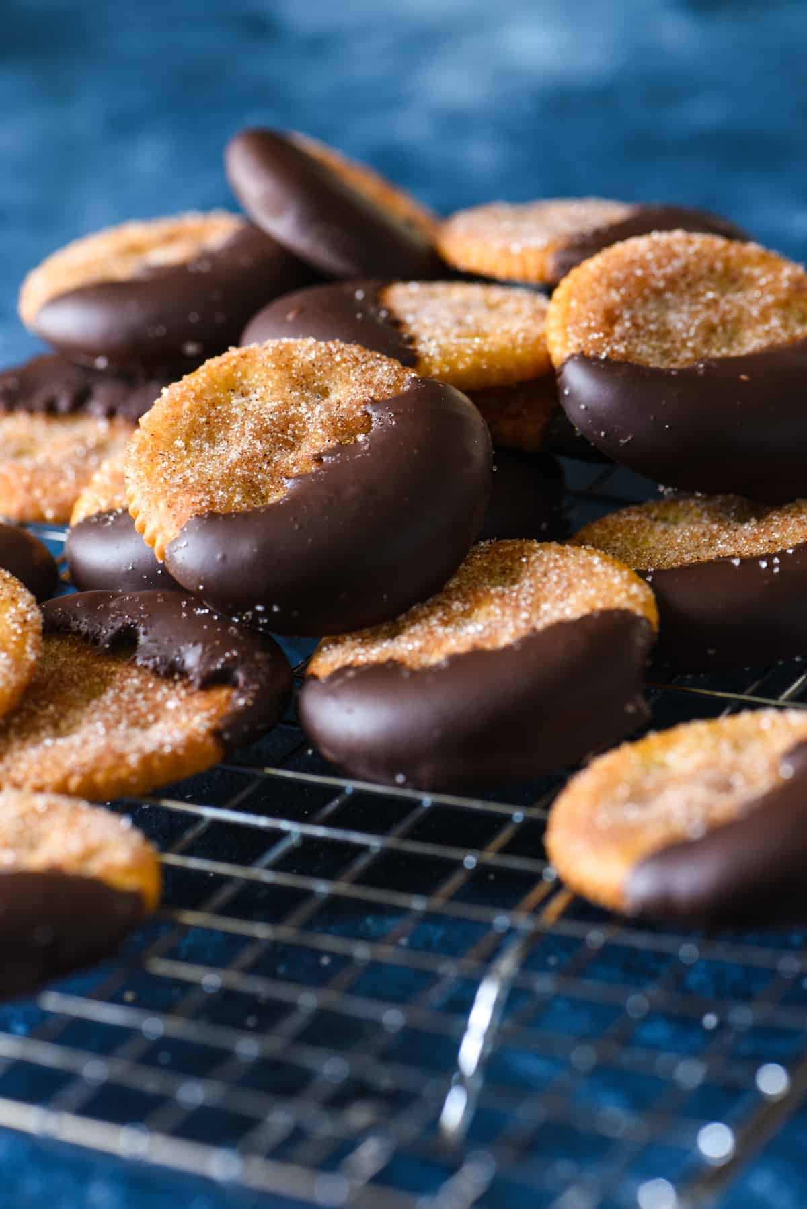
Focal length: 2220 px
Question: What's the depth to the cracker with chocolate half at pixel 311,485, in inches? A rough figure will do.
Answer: Roughly 11 in.

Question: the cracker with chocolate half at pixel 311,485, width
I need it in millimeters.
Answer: About 47 mm.

